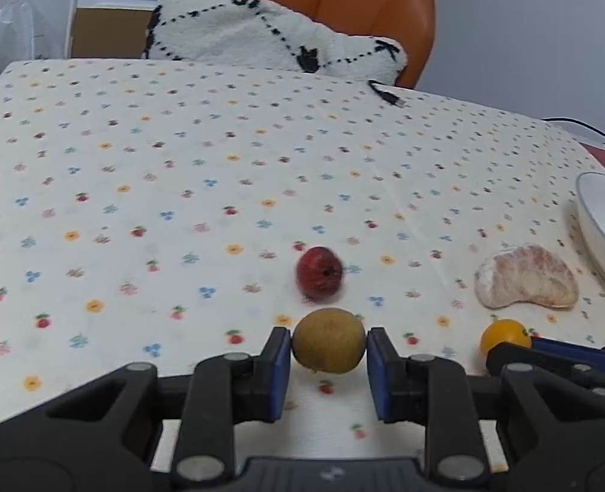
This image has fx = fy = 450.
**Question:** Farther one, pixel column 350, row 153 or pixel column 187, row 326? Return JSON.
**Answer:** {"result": "pixel column 350, row 153"}

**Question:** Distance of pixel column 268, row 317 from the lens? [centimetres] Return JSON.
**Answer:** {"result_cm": 21.1}

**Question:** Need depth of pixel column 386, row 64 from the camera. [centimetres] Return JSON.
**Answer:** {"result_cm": 75.1}

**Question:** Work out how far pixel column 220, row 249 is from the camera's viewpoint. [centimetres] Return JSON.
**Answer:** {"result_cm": 23.5}

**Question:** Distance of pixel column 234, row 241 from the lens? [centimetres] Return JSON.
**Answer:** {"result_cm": 24.3}

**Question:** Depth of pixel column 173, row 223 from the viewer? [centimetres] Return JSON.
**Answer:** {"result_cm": 24.0}

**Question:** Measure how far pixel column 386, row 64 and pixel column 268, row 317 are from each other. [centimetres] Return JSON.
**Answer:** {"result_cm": 67.2}

